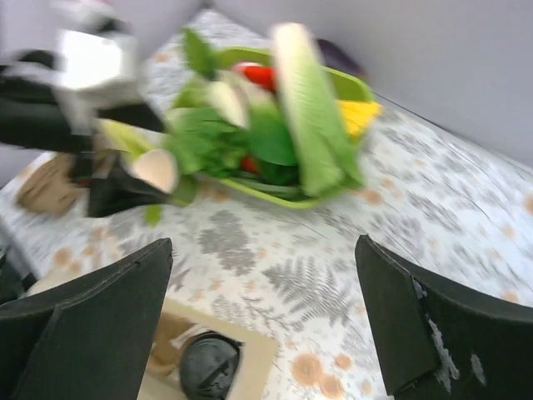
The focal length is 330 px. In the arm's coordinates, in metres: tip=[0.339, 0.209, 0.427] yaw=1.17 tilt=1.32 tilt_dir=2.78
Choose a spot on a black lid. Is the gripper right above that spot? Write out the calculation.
Black lid: at (210, 360)
Going straight down, the gripper lands at: (309, 325)
Gap right in the picture ≈ -0.112 m
Gap up in the picture ≈ -0.050 m
Picture right, in the arm's axes = (cos(yaw), sin(yaw)) = (cos(1.17), sin(1.17)) = (0.390, 0.921)
Picture up, in the arm's axes = (-sin(yaw), cos(yaw)) = (-0.921, 0.390)
Move = gap right × picture right + gap up × picture up = -0.112 × (0.390, 0.921) + (-0.050) × (-0.921, 0.390) = (0.002, -0.123) m
Target = tip + move = (0.339, 0.209) + (0.002, -0.123) = (0.341, 0.086) m
Distance to move = √(0.002² + (-0.123)²) = 0.123 m
Lined up (within 0.02 m)? 0.123 ≥ 0.02, so no
